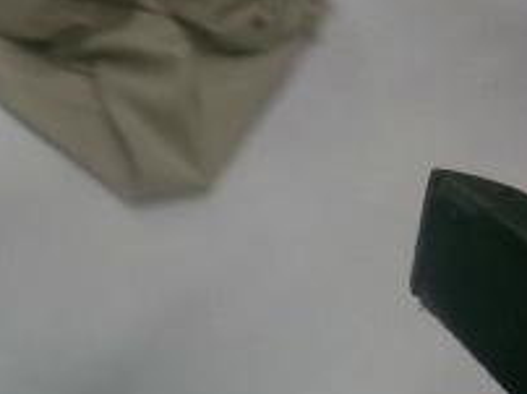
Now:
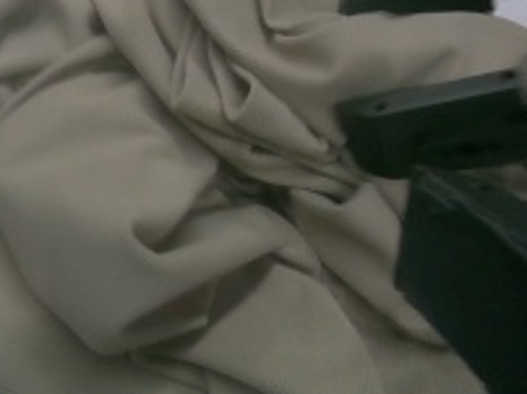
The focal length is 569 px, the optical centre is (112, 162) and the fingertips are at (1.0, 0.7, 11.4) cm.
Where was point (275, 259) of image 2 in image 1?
[136, 7]
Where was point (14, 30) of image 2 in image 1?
out of view
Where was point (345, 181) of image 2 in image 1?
out of view
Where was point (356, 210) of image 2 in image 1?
out of view
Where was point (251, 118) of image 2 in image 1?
out of view
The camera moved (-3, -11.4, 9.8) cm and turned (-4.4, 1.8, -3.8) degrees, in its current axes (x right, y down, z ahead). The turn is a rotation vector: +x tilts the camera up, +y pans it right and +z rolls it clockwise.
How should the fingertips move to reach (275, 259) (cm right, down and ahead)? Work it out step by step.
In image 1: (136, 7)
Lens distortion: small
Corrected for the turn = (136, 7) rotated by (4.4, -1.8, 3.8) degrees = (130, -39)
Parallax in y = -39 - 259 = -298 px
Pixels from centre = -39 - 162 = -201 px
Depth = (focal length · move down - pixels from centre · move ahead) / parallax = (569 · (-11.4) - (-201) · 9.8) / (-298) = (-6486.6 - (-1969.8)) / (-298) = -4516.8 / (-298) = 15.2 cm
Right of the camera = (x - centre x) · depth / focal length = (275 - 112) · 15.2 / 569 = 4.4 cm
Down from the camera = (y - centre y) · depth / focal length = (259 - 162) · 15.2 / 569 = 2.6 cm
From the fingertips = (right, down, depth) - fingertips = (4.4, 2.6, 15.2) - (1.0, 0.7, 11.4) = (3.4, 1.9, 3.8) cm
Would the fingertips close on that exact spot? no
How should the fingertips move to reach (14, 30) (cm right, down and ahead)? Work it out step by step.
In image 1: out of view, so can't triangulate
Estimated depth ≈ 19.0 cm
Right of the camera = (x - centre x) · depth / focal length = (14 - 112) · 19.0 / 569 = -3.3 cm
Down from the camera = (y - centre y) · depth / focal length = (30 - 162) · 19.0 / 569 = -4.4 cm
From the fingertips = (right, down, depth) - fingertips = (-3.3, -4.4, 19.0) - (1.0, 0.7, 11.4) = (-4.3, -5.1, 7.6) cm
Would the fingertips close on that exact spot? no
